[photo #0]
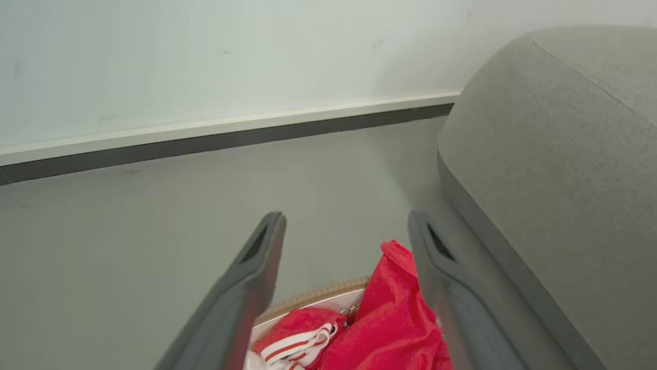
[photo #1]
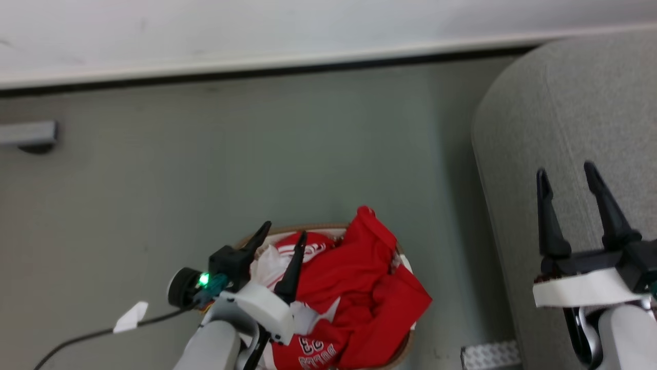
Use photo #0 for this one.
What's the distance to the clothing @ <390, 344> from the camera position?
About 0.300m.
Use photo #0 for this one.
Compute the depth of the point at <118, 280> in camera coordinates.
About 0.444m.
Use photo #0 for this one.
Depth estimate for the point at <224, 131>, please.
About 0.606m.
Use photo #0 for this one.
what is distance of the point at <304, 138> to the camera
About 0.701m.
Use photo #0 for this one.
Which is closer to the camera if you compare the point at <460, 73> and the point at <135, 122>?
The point at <135, 122>.
